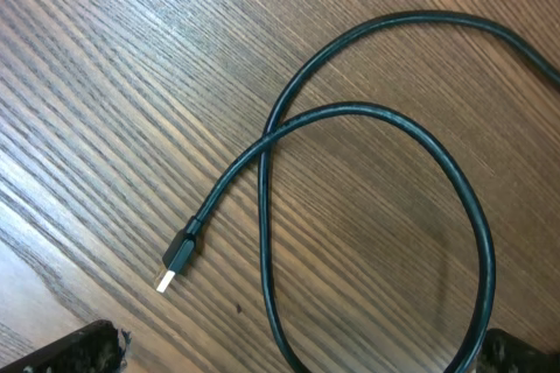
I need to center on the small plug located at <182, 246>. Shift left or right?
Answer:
Left
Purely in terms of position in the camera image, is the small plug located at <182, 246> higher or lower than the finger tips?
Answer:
Higher
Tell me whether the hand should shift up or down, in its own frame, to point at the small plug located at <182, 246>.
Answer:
Down
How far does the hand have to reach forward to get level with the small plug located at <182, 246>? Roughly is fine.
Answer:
9 centimetres
